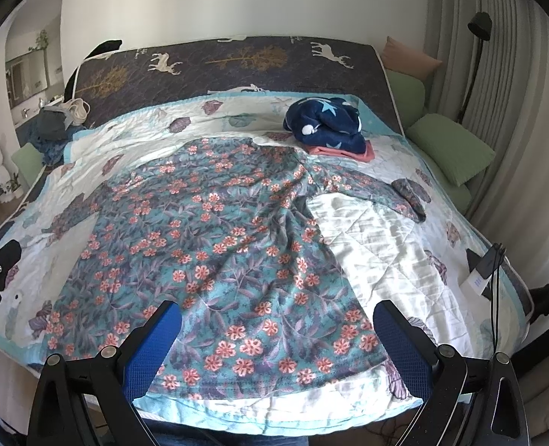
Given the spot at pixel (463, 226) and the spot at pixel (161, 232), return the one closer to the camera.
the spot at pixel (161, 232)
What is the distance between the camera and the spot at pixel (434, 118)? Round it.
38in
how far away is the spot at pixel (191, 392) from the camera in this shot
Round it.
7in
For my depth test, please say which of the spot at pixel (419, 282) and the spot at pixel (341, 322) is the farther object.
the spot at pixel (419, 282)
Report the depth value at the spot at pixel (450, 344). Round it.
8in
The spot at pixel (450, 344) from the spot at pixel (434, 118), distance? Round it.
49in
